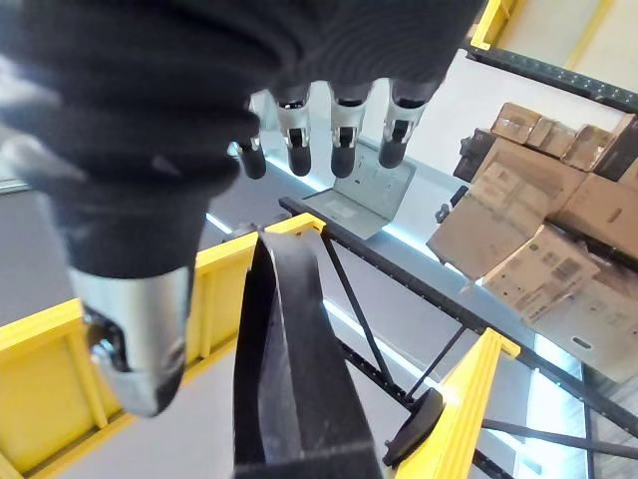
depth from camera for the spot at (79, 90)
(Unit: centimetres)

5.7 cm or so.

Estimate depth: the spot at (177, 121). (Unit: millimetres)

66 mm from the camera.

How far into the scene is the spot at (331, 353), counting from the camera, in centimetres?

Somewhere near 12.8 cm.

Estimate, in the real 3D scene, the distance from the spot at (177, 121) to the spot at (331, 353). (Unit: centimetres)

It comes to 10.0 cm.

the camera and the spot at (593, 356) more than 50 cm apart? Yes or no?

Yes.

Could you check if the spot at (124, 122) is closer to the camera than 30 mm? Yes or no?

No.

